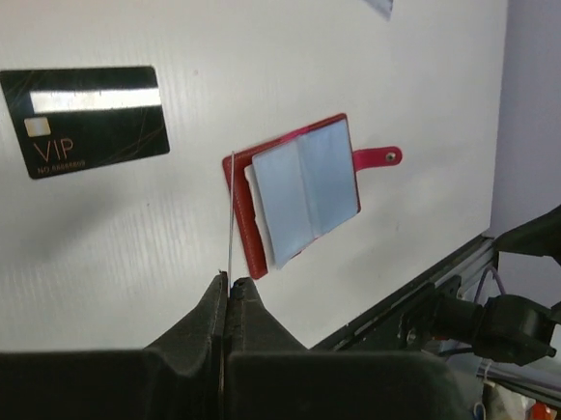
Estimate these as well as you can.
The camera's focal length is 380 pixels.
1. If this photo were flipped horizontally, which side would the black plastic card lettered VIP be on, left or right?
right
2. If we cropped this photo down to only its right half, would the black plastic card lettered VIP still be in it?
no
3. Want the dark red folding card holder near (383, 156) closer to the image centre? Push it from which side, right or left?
right
